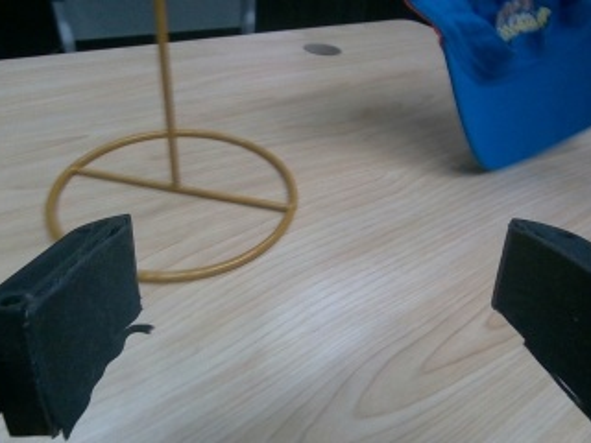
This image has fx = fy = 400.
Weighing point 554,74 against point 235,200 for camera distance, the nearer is point 235,200.
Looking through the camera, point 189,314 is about 19.3 centimeters away.
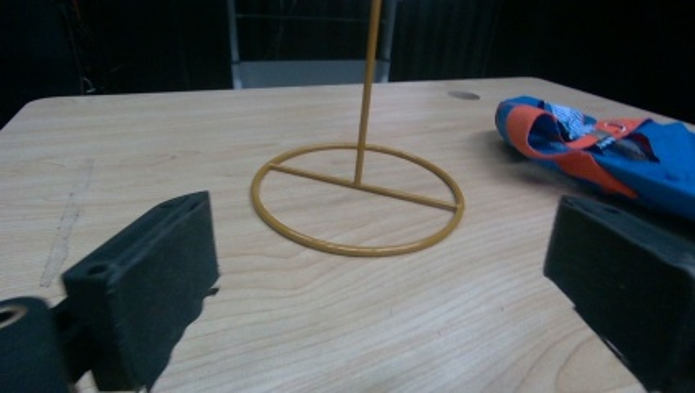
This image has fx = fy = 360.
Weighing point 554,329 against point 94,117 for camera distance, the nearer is point 554,329.
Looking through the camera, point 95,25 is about 156.7 centimeters away.
